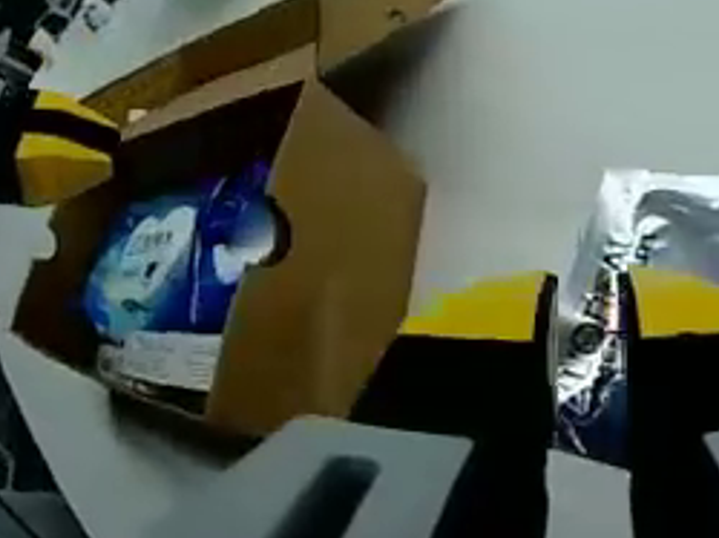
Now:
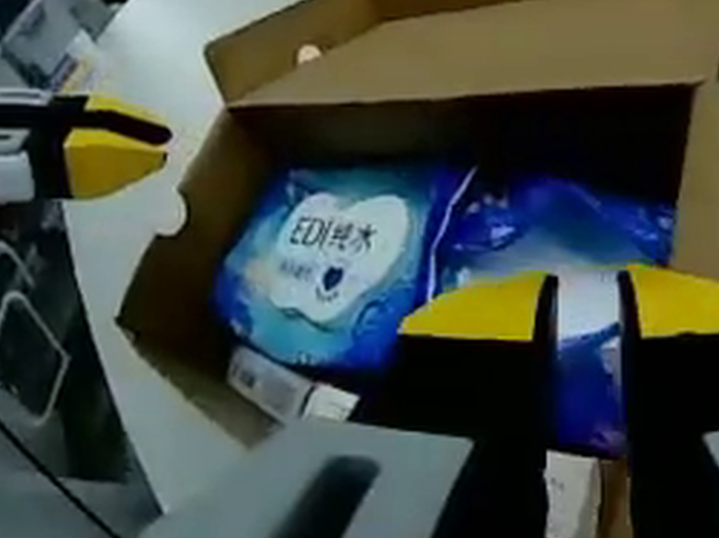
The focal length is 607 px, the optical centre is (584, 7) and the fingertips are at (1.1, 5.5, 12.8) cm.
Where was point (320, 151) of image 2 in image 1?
[143, 186]
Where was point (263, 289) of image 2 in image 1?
[114, 294]
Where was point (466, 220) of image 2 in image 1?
[222, 210]
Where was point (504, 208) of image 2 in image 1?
[242, 197]
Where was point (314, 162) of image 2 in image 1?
[141, 195]
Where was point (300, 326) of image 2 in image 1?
[135, 314]
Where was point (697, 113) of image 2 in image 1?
[300, 107]
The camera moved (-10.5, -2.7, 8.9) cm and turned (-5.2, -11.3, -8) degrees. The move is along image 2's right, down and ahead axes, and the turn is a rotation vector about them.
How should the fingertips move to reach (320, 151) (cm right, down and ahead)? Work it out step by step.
In image 1: (143, 186)
Lens distortion: too large to triangulate
Estimated depth ≈ 30.4 cm
Right of the camera ≈ -14.4 cm
Down from the camera ≈ 7.9 cm
Offset = (right, down, depth) - fingertips = (-14.4, 7.9, 30.4) - (1.1, 5.5, 12.8) = (-15.5, 2.4, 17.6) cm
If I closed now, would that point be between the fingertips? no
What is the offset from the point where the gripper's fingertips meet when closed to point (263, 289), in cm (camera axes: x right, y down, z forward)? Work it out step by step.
In image 1: (114, 294)
Lens distortion: too large to triangulate
Estimated depth ≈ 26.6 cm
Right of the camera ≈ -17.2 cm
Down from the camera ≈ 15.1 cm
Offset = (right, down, depth) - fingertips = (-17.2, 15.1, 26.6) - (1.1, 5.5, 12.8) = (-18.3, 9.6, 13.8) cm
If I closed now, would that point be between the fingertips? no
